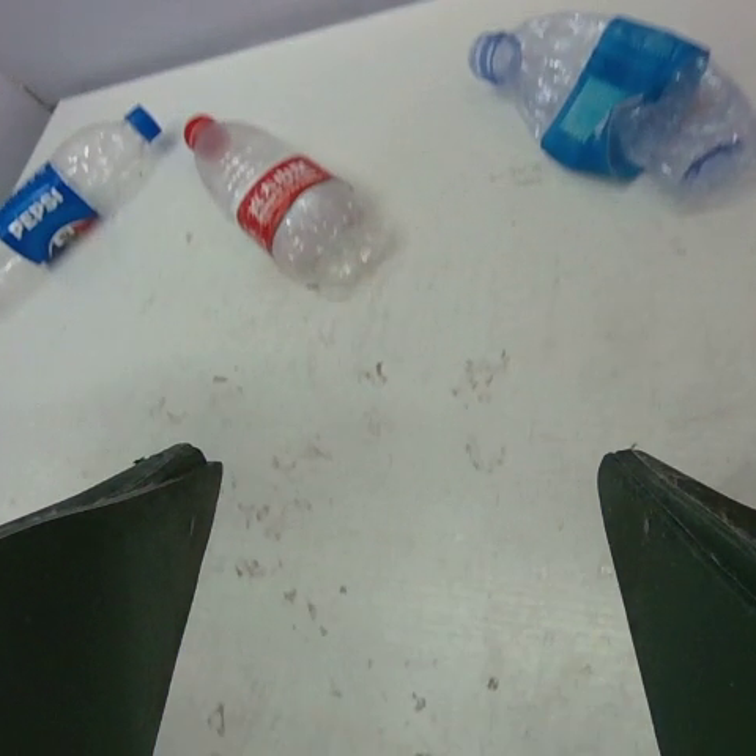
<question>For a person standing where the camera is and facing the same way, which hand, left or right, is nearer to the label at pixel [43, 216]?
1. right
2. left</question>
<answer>2.</answer>
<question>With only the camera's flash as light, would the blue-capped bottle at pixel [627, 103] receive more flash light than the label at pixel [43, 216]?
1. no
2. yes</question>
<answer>2.</answer>
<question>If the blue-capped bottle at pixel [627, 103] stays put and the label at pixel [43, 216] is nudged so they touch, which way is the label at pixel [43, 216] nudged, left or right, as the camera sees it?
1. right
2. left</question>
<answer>1.</answer>
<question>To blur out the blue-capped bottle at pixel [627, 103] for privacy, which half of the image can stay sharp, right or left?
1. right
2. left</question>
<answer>2.</answer>
